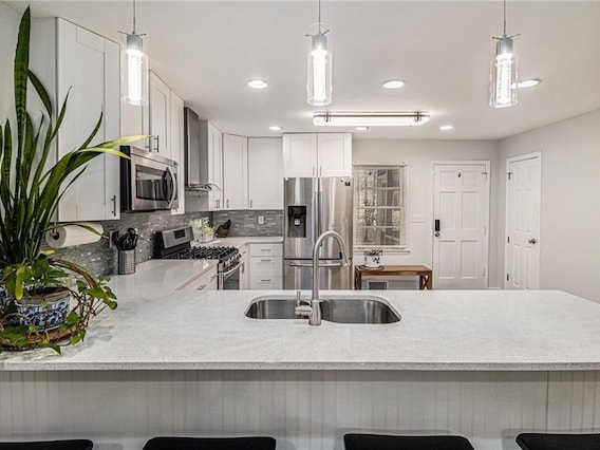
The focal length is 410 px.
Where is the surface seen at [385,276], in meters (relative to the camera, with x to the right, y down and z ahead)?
(1.07, 0.64, 5.17)

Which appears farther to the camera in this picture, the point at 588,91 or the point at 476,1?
the point at 588,91

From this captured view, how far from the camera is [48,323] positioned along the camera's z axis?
135 cm

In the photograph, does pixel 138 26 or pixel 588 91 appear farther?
pixel 588 91

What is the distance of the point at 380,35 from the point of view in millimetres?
2268

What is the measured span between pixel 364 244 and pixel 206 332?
4692 millimetres

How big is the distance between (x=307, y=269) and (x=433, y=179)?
7.73 feet

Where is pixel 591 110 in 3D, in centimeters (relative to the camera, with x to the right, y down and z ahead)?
(288, -113, 405)

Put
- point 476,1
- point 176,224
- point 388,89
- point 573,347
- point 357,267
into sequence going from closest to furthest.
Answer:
point 573,347
point 476,1
point 388,89
point 176,224
point 357,267

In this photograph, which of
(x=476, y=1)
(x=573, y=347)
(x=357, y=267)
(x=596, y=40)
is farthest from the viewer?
(x=357, y=267)

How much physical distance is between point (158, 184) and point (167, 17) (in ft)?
3.85

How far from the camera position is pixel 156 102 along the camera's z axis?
9.85 ft

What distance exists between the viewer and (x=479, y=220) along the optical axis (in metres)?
6.08

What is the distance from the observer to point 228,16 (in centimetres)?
205

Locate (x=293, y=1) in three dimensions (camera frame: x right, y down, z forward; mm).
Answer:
(-31, -1031, 1902)

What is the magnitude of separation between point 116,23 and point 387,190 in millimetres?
4497

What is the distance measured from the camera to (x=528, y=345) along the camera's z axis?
137cm

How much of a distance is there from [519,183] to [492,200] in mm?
632

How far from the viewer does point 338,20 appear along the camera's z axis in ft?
6.85

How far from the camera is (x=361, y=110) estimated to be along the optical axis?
4.11m

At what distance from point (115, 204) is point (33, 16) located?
102 centimetres

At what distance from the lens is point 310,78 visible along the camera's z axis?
5.06 ft

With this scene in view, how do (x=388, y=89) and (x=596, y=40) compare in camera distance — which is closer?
(x=596, y=40)
